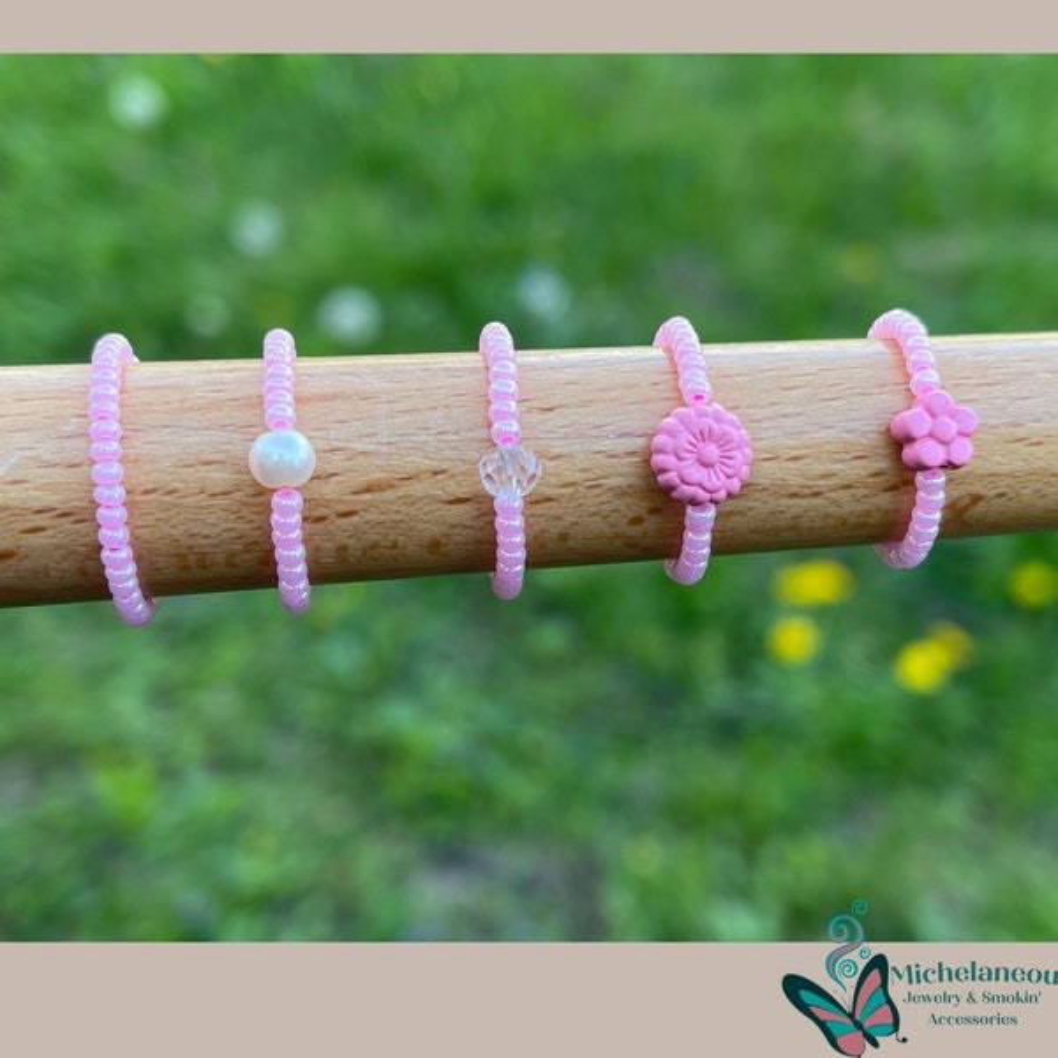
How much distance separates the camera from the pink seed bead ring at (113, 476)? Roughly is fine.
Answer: about 0.12 meters
